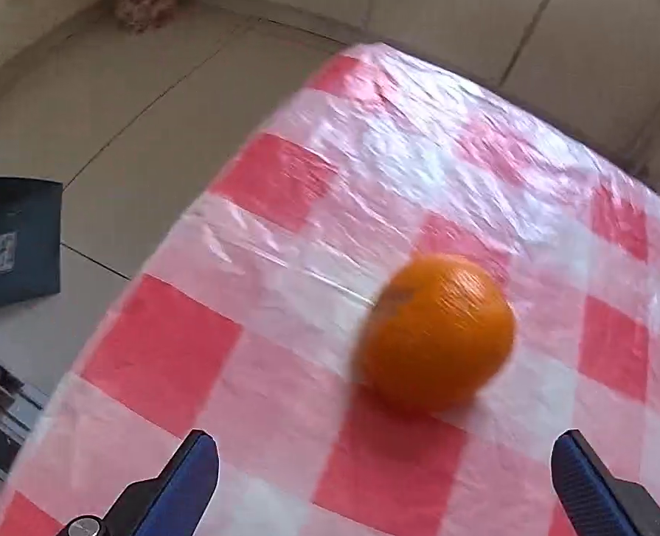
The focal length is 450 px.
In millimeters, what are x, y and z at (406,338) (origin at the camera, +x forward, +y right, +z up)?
(179, 31, -28)

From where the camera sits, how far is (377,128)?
284mm

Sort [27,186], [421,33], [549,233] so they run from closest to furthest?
[549,233] < [27,186] < [421,33]

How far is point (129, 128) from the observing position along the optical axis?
84.9 centimetres

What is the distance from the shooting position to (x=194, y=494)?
9.5 centimetres

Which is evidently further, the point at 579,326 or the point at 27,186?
the point at 27,186

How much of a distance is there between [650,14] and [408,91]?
0.84 meters

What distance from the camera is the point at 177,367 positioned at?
0.18 meters

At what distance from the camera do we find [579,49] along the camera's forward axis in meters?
0.84

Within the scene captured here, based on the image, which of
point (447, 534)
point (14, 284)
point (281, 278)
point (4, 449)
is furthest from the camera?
point (14, 284)

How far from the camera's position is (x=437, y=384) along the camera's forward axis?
17.7 centimetres

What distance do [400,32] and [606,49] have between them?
0.50 metres

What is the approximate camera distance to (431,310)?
0.599 ft

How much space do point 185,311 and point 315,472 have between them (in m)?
0.09

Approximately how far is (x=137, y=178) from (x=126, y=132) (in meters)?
0.14

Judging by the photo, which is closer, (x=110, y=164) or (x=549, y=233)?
(x=549, y=233)

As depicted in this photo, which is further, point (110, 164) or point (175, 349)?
point (110, 164)

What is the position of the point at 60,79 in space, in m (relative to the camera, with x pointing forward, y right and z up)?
(0.914, -0.679, 0.477)

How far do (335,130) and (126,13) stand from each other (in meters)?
1.12

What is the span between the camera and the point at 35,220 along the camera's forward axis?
683mm

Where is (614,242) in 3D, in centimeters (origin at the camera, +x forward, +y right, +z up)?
(27.4, 19.8, 2.2)

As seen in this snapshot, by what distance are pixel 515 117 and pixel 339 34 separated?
93.4 cm

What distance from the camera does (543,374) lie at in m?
0.21
